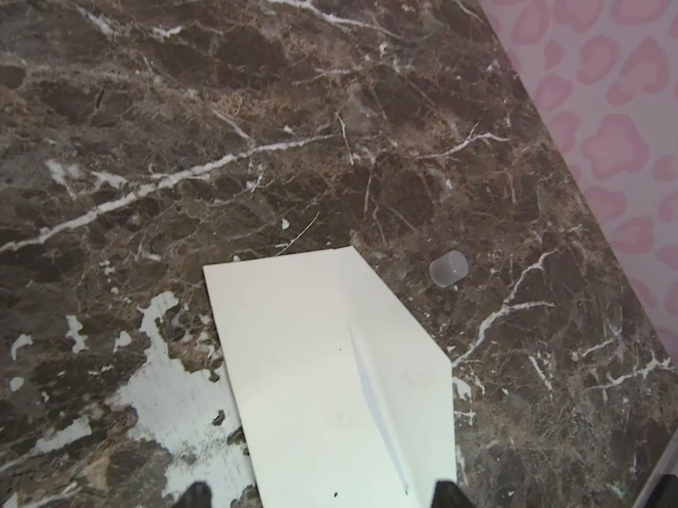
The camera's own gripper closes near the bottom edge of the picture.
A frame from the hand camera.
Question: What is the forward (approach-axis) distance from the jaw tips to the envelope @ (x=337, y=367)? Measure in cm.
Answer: 16.1

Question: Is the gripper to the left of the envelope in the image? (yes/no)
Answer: Yes.

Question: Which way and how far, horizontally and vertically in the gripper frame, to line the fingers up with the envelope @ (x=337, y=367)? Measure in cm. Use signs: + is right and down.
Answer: 1.5, 8.7

